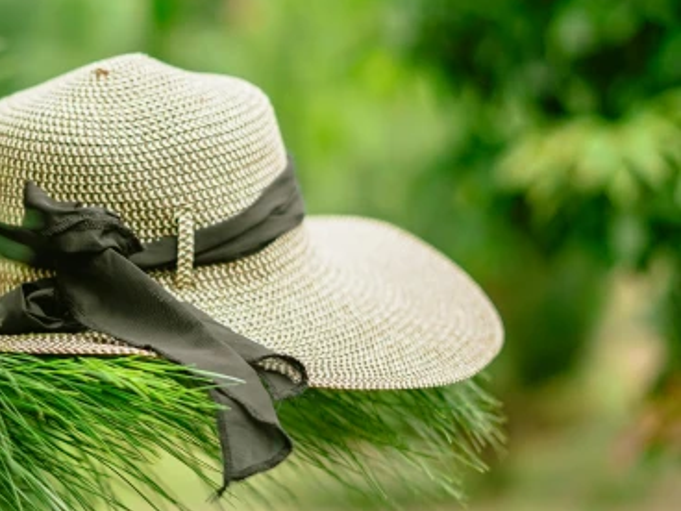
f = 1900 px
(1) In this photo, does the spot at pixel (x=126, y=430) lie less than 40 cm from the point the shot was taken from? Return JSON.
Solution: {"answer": false}
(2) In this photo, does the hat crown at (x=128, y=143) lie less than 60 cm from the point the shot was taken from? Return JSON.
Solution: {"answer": false}
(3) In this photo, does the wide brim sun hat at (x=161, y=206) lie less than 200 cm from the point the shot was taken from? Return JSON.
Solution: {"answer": true}
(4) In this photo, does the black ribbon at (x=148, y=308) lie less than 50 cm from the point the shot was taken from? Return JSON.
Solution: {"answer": false}
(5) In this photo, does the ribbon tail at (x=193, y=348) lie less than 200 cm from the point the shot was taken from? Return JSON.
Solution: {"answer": true}
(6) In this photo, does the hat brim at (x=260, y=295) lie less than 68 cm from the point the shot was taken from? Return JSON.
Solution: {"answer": false}
